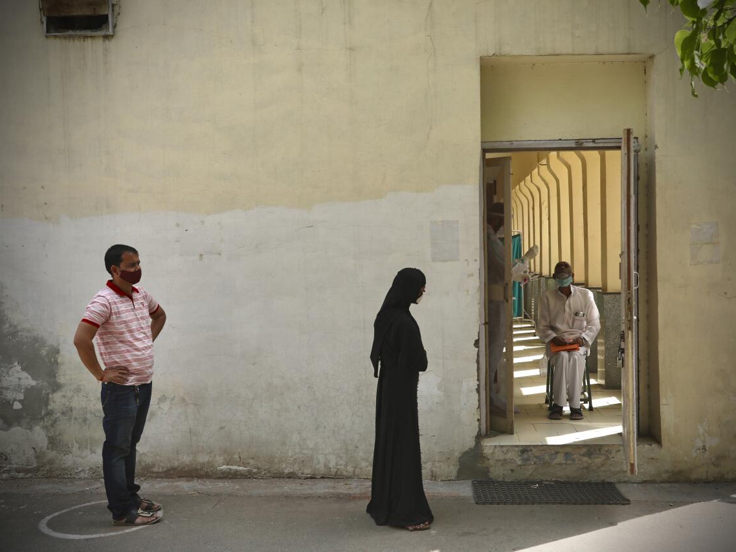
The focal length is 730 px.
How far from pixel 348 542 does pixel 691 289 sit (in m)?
3.42

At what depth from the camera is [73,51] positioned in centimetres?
623

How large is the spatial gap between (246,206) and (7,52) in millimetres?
2459

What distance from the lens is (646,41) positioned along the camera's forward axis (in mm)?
5911

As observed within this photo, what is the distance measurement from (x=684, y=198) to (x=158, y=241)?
4.41 m

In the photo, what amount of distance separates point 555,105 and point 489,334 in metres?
2.20

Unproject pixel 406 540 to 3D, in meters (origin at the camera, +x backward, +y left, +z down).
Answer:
(-4.79, -0.25, 1.75)

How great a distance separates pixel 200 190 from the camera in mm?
6212

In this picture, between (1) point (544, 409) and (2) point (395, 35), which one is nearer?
(2) point (395, 35)

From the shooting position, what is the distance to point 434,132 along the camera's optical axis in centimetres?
603

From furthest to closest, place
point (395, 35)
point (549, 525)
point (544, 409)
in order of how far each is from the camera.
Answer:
point (544, 409) > point (395, 35) > point (549, 525)

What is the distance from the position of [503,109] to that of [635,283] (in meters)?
1.86

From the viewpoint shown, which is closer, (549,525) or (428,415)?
(549,525)

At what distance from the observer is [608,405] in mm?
7923

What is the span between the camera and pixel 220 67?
20.3 feet

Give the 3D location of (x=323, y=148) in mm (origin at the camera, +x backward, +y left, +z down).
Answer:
(-6121, 370, -1074)

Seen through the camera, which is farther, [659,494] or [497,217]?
[497,217]

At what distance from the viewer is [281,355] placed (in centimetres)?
620

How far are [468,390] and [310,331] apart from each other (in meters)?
1.42

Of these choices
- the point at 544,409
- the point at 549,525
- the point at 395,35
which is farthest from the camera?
the point at 544,409

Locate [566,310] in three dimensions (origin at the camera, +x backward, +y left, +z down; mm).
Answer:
(-7608, -2086, 360)

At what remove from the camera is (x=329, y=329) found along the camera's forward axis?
617 cm

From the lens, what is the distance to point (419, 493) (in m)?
5.02
